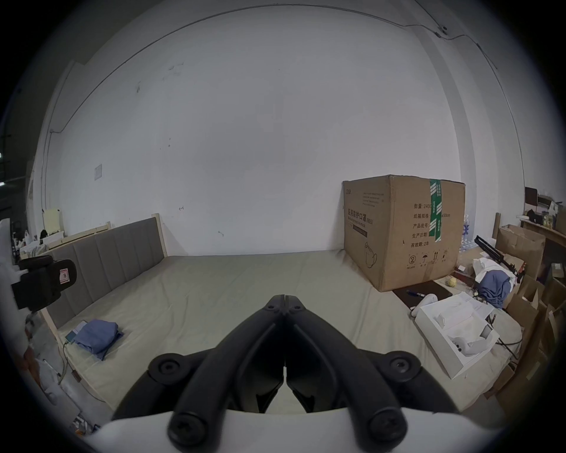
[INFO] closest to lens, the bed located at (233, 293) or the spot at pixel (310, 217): The bed located at (233, 293)
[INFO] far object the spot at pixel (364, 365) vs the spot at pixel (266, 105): The spot at pixel (266, 105)
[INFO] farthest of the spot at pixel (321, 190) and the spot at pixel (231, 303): The spot at pixel (321, 190)
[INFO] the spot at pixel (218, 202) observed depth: 1188 mm
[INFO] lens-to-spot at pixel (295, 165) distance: 1120 mm
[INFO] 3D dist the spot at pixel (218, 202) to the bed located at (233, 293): 727 mm
